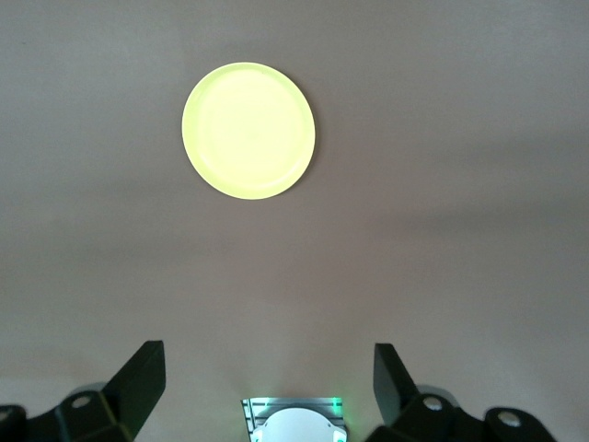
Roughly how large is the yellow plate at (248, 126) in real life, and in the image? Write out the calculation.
Real size ≈ 18.4 cm
Opposite edges: (248, 63), (248, 198)
Apparent size = 198 - 63 = 135 px
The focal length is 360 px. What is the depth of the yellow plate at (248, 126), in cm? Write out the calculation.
Depth = focal length × real size / apparent size = 360 × 18.4 / 135 = 49.1 cm
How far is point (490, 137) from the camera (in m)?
0.479
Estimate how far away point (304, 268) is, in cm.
57.6
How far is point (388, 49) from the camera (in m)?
0.451
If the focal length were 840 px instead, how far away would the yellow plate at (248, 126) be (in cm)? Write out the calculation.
Depth = focal length × real size / apparent size = 840 × 18.4 / 135 = 114.5 cm
